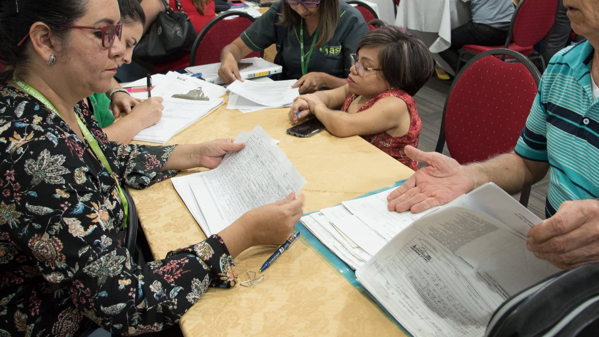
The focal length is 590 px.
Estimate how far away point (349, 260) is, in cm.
105.7
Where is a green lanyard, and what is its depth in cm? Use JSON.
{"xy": [85, 133], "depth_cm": 121.3}
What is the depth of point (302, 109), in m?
1.63
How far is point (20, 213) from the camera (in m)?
0.93
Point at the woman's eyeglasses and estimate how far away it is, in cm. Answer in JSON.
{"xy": [103, 31], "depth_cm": 107.6}
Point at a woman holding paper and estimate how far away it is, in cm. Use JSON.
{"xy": [303, 29], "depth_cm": 214.0}
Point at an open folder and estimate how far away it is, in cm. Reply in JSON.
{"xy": [436, 261], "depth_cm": 94.6}
